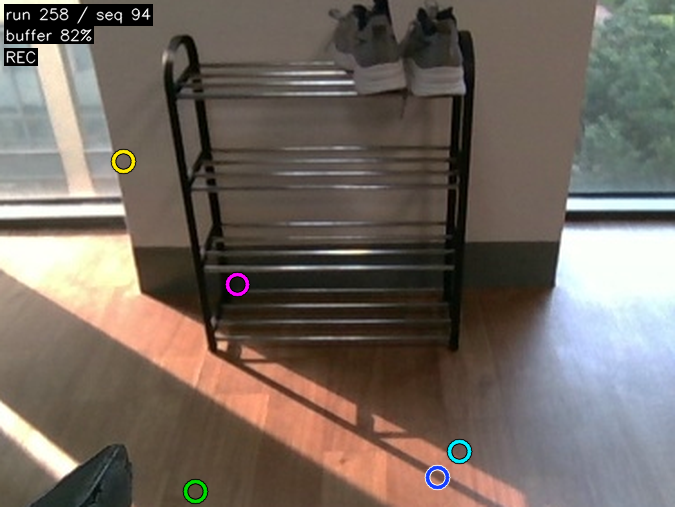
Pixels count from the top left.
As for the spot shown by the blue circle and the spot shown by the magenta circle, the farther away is the spot shown by the magenta circle.
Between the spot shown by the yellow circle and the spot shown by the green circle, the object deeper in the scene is the spot shown by the yellow circle.
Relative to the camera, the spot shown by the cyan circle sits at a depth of 1.11 metres.
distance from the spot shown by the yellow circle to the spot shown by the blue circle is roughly 0.84 metres
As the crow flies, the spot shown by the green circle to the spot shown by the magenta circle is 0.56 metres.
